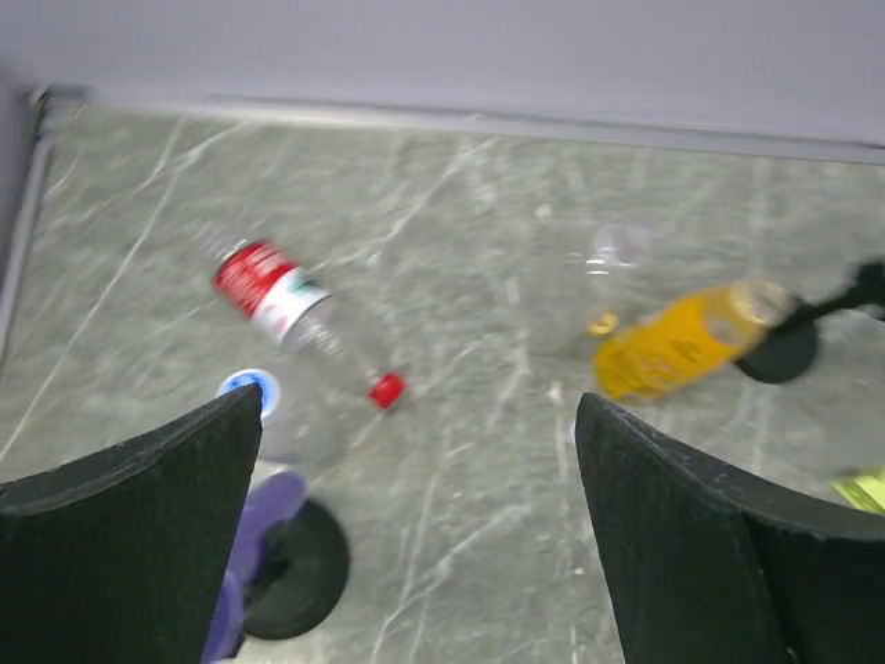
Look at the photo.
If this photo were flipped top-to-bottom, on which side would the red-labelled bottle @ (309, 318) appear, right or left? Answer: left
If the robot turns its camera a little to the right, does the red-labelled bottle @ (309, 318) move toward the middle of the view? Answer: no
